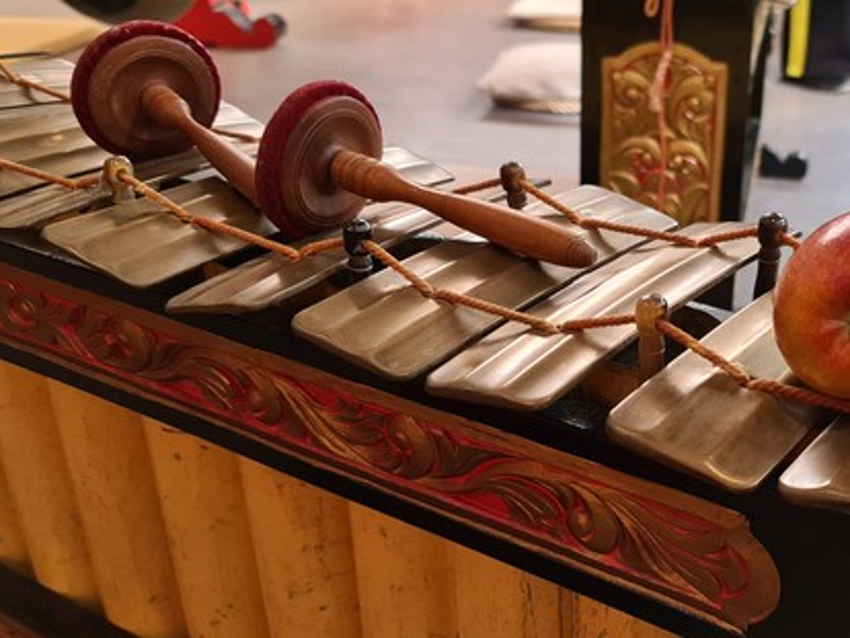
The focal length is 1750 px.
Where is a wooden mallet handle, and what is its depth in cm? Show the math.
Location: (465, 212)
Edges: (331, 163), (594, 259)
Size in pixels = √((594 - 331)² + (259 - 163)²) = 280 px
Real size ≈ 12.9 cm
Distance from the camera = focal length × real size / size in pixels = 1750 × 12.9 / 280 = 80.6 cm
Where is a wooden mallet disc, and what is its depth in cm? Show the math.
Location: (313, 156)
Edges: (286, 232), (341, 83)
Size in pixels = √((341 - 286)² + (232 - 83)²) = 159 px
Real size ≈ 7.5 cm
Distance from the camera = focal length × real size / size in pixels = 1750 × 7.5 / 159 = 82.5 cm
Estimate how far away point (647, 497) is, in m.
0.698
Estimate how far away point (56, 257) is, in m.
0.842
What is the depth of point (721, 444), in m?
0.676
